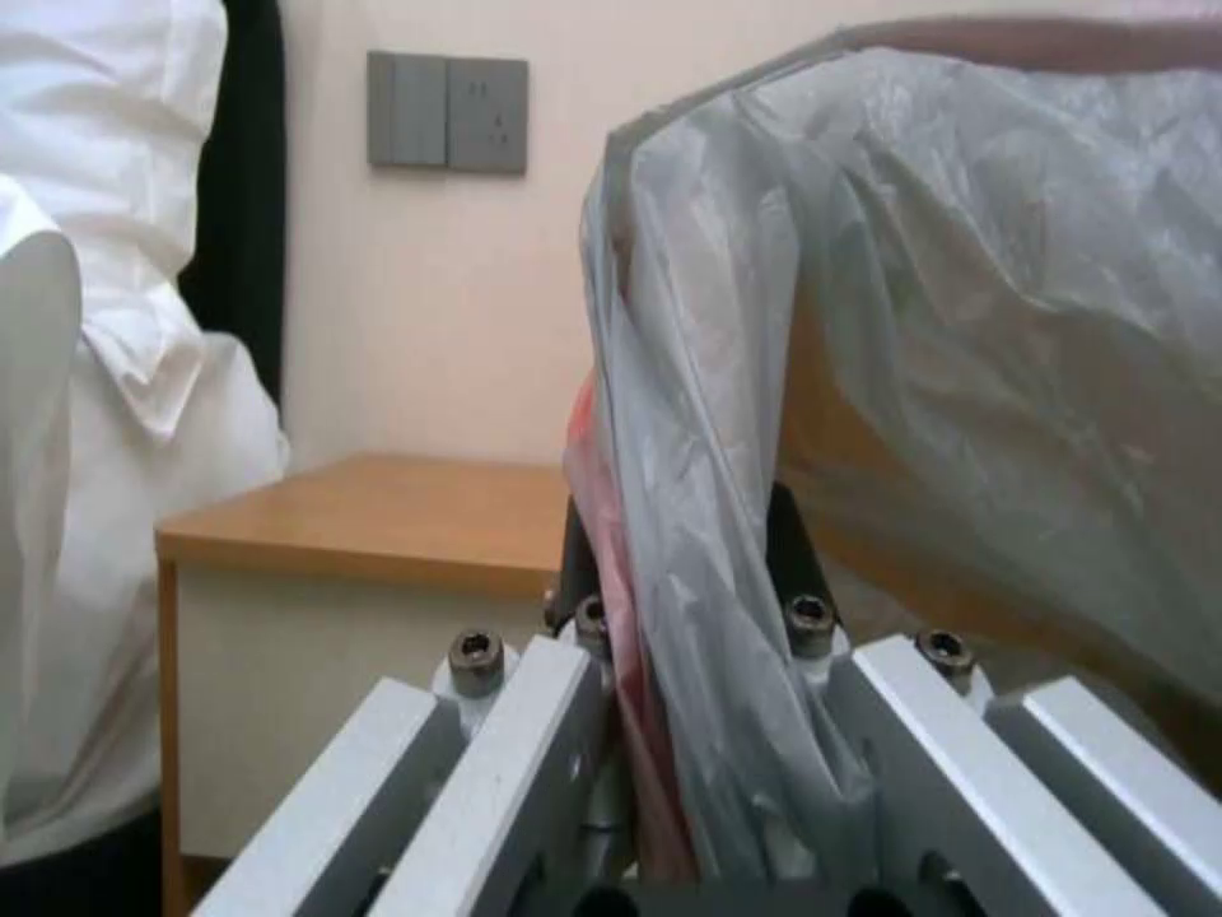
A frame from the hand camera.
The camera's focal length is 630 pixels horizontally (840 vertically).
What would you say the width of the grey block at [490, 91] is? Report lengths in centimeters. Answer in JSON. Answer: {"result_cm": 8.5}
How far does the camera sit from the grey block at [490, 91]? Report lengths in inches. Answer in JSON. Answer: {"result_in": 25.9}
